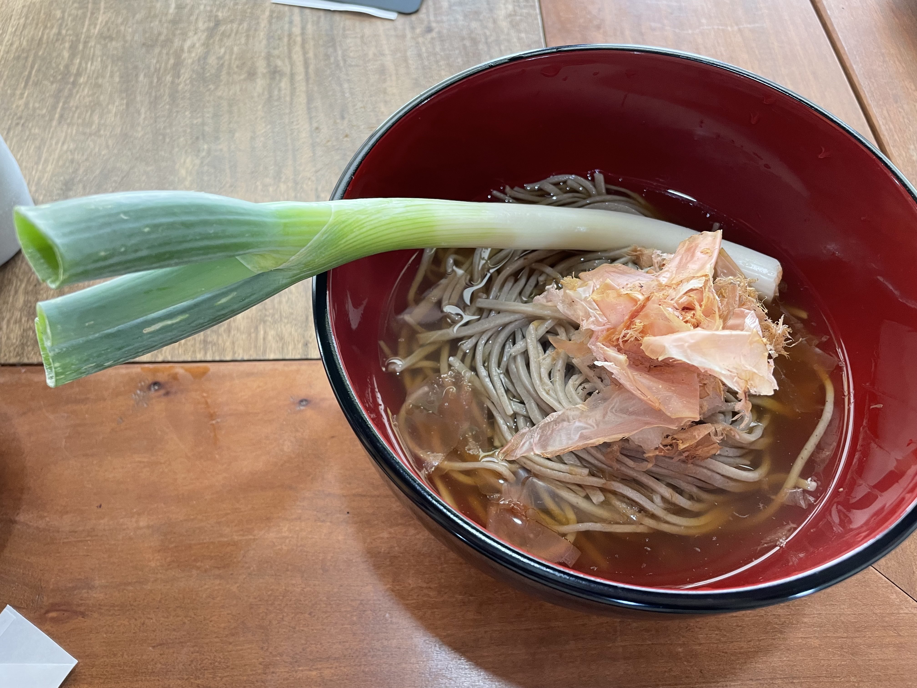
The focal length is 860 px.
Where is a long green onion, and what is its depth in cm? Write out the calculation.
Location: (262, 258)
Endpoints: (42, 274), (768, 258)
Size in the image = sqrt((768 - 42)**2 + (274 - 258)**2) = 726 px
True size ~ 24.0 cm
Distance = focal length * true size / size in the image = 860 * 24.0 / 726 = 28.4 cm
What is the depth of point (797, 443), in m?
0.38
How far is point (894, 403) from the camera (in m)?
0.36
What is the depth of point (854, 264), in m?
0.39
